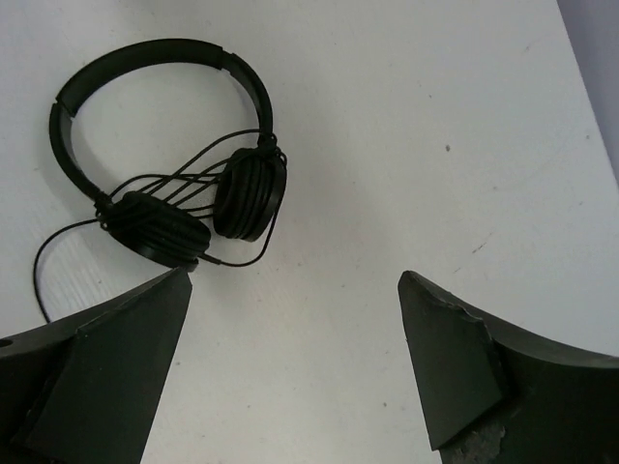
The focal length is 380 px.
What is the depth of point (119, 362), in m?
0.096
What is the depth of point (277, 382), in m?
0.339
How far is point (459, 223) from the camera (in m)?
0.399
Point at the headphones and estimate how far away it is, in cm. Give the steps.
Location: (166, 231)
Opposite edges: (76, 186), (272, 132)
Span in pixels = √((272 - 76)² + (186 - 132)²) = 203 px
Physical span ≈ 14.4 cm
Distance = focal length · physical span / span in pixels = 380 · 14.4 / 203 = 27.0 cm
